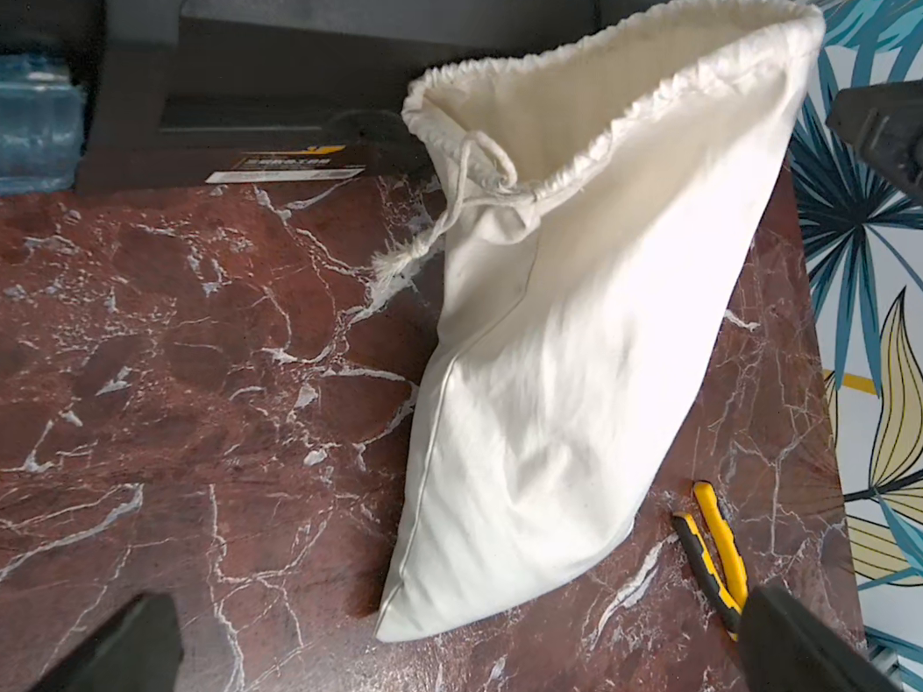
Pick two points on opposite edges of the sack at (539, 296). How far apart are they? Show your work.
Real span ≈ 29.8 cm
Endpoints: (429, 635), (631, 17)
Span in the image = √((631 - 429)² + (635 - 17)²) = 650 px
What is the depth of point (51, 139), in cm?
17.8
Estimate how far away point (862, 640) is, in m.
0.648
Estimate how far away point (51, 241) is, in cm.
27.1
